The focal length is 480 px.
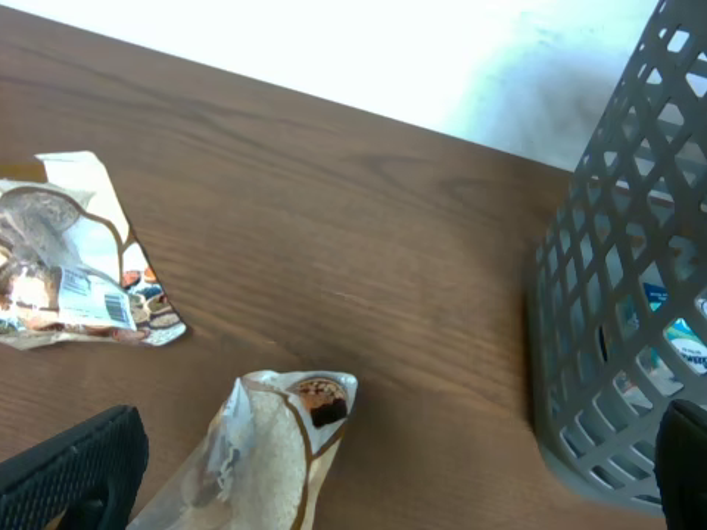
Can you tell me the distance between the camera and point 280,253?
407 millimetres

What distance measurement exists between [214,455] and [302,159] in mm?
330

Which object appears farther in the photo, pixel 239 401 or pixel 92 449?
pixel 239 401

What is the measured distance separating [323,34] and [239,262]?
11.97 inches

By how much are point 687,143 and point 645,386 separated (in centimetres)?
11.5

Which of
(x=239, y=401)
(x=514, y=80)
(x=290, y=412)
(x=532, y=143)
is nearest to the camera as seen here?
(x=239, y=401)

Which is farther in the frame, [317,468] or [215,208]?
[215,208]

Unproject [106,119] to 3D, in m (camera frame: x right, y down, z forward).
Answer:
(-0.243, -0.143, 0.478)

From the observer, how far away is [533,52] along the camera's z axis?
1.672 feet

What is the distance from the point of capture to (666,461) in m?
0.086

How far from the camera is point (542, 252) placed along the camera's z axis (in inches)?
15.80

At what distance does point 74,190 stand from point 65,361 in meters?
0.154

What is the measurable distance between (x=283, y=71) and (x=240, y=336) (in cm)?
36.6

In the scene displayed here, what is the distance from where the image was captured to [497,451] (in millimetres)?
327

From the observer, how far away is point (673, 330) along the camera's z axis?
20.3 centimetres

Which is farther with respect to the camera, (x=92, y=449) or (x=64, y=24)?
(x=64, y=24)

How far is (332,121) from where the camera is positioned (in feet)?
1.826

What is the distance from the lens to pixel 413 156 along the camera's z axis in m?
0.542

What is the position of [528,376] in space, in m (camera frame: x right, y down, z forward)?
(0.139, 0.088, 0.374)

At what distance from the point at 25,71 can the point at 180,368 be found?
0.396 metres

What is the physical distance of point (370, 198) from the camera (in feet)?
1.572

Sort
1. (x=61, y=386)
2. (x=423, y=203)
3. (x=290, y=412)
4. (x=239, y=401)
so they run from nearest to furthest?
(x=239, y=401) < (x=290, y=412) < (x=61, y=386) < (x=423, y=203)

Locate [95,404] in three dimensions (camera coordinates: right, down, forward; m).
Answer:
(-0.159, 0.085, 0.298)
